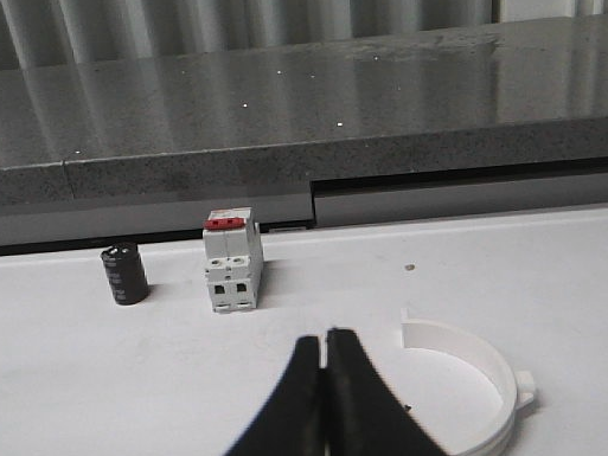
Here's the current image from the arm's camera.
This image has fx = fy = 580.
- Is the spot at pixel [115, 370] set back farther from the camera than the spot at pixel [279, 17]?
[a] Yes [b] No
- b
- Is the spot at pixel [428, 127] set back farther from the camera than the spot at pixel [153, 383]?
[a] Yes [b] No
- a
- Is the spot at pixel [18, 252] set back farther from the camera than the spot at pixel [469, 165]?
[a] Yes [b] No
- a
- Compute the norm of the vector from the spot at pixel [18, 252] to the spot at pixel [279, 17].
[a] 1.269 metres [b] 0.630 metres
- b
